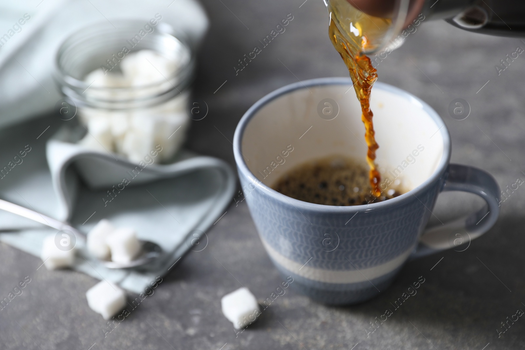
For my lab report, what is the width of the mug handle near (468, 221)? Tell me briefly.
Answer:
About 2.6 centimeters.
Determine the distance from the sugar cube on table near (240, 307) to the mug handle near (468, 221). Tell me briefly.
Answer:
Looks like 10.8 centimeters.
If I'm looking through this camera, how far away is the sugar cube on table near (240, 307)? Tell me briefly.
Answer:
Close to 31.6 centimeters.
Measure the width of the glass jar from the image. Tell me briefly.
Answer:
Maybe 8.6 centimeters.
Order the mug handle near (468, 221) and the glass jar by distance to the camera: which is closest? Answer in a sentence.
Answer:
The mug handle is in front.
